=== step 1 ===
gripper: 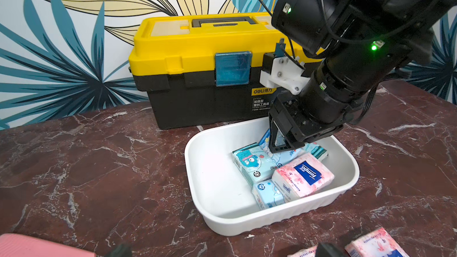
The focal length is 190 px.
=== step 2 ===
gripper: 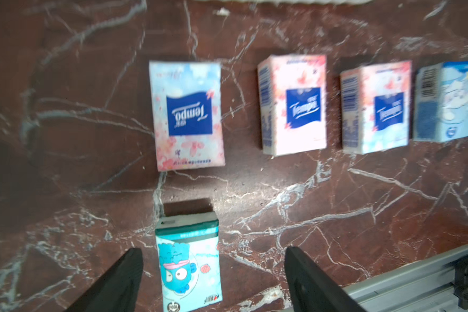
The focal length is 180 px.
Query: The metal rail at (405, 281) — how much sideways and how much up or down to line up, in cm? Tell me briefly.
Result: 25.6 centimeters to the right and 16.1 centimeters down, roughly.
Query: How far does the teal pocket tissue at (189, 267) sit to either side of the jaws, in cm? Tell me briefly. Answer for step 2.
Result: 2.0 centimeters to the left.
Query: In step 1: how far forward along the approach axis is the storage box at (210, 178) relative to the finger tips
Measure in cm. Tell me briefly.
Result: Roughly 21.5 centimeters ahead of the tips.
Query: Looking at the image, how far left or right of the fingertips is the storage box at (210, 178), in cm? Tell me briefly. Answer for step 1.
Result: Close to 2.2 centimeters to the left.
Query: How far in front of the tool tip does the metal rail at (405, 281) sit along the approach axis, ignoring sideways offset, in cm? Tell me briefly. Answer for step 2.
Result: Something like 7.7 centimeters.
